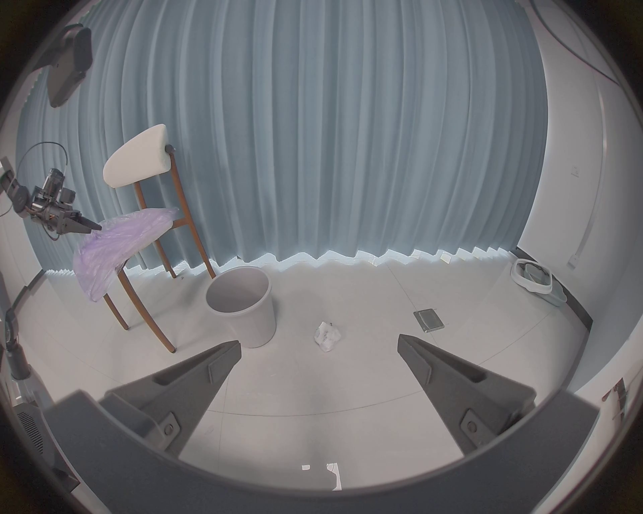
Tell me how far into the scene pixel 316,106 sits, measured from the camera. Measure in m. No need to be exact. That's 0.56 meters.
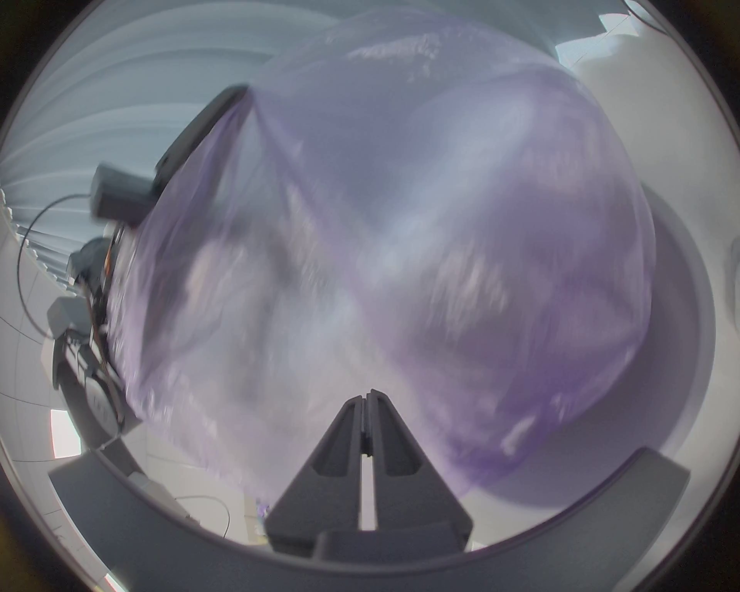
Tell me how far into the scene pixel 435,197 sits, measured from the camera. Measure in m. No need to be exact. That's 0.14 meters.
